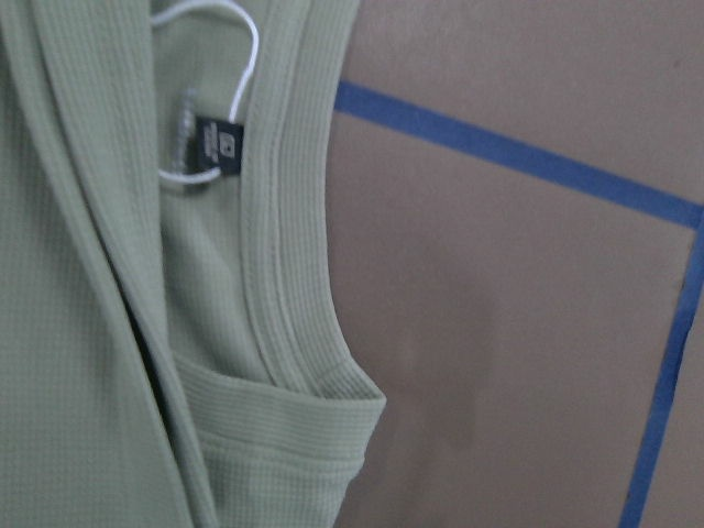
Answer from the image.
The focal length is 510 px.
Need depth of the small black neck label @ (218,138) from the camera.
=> 15.6 centimeters
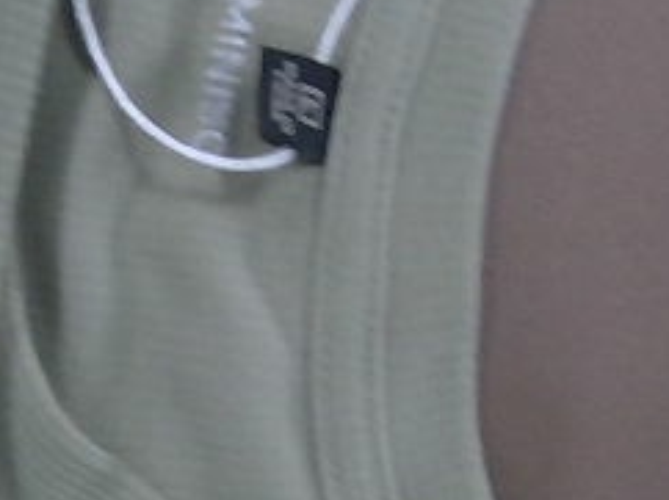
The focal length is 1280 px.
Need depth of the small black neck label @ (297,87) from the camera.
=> 19.5 centimeters
